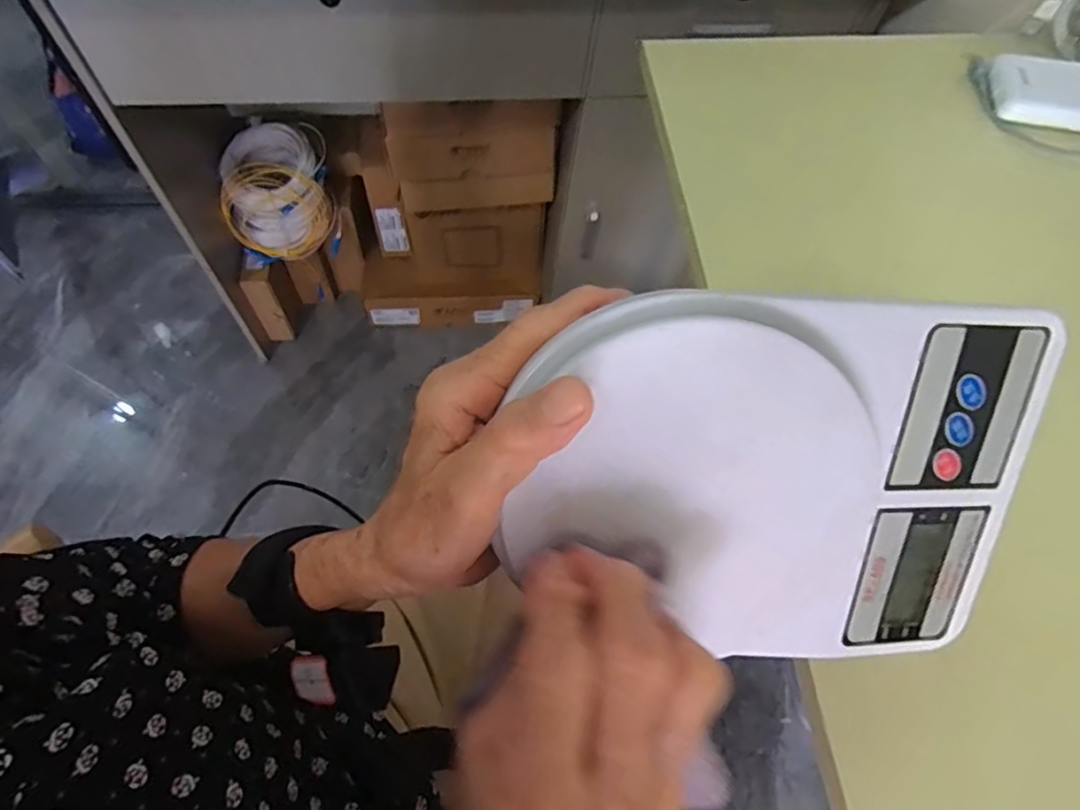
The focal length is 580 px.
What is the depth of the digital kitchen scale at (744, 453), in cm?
23.1
